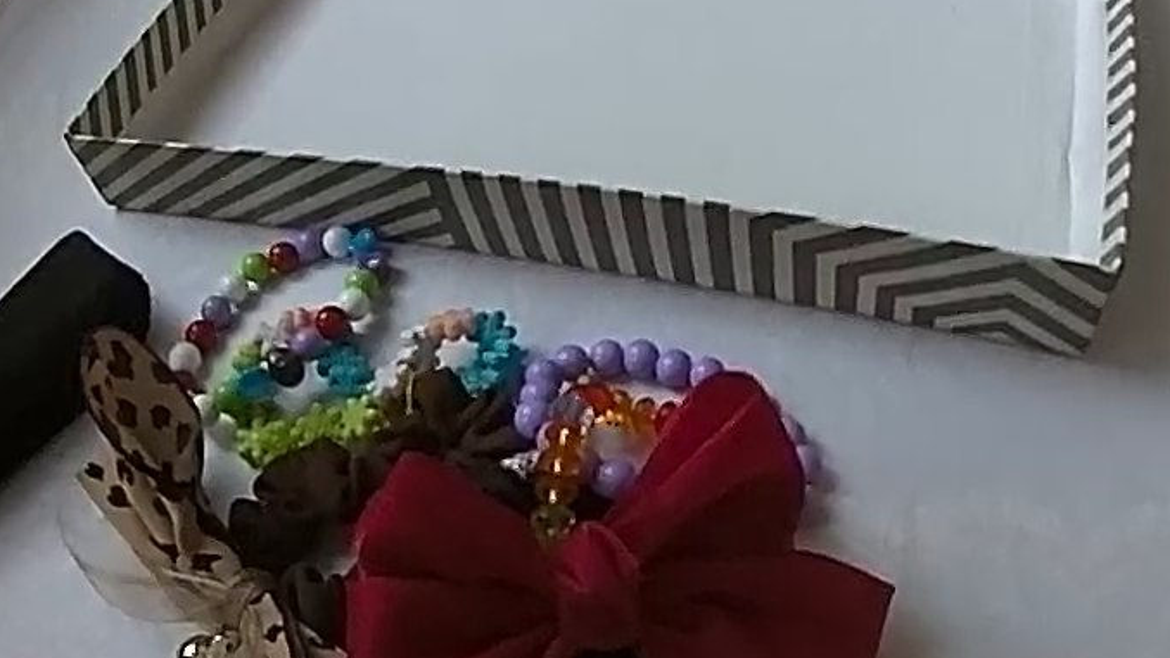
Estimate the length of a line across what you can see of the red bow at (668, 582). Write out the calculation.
Physical span ~ 10.0 cm
Edges: (348, 619), (842, 563)
Span in pixels = sqrt((842 - 348)**2 + (619 - 563)**2) = 497 px
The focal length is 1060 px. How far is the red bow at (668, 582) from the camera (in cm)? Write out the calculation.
Distance from the camera = focal length * physical span / span in pixels = 1060 * 10.0 / 497 = 21.3 cm
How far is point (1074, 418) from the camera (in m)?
0.257
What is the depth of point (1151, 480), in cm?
24.6
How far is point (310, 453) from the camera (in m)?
0.248
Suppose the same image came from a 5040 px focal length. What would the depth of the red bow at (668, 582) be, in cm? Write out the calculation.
Distance from the camera = focal length * physical span / span in pixels = 5040 * 10.0 / 497 = 101.4 cm
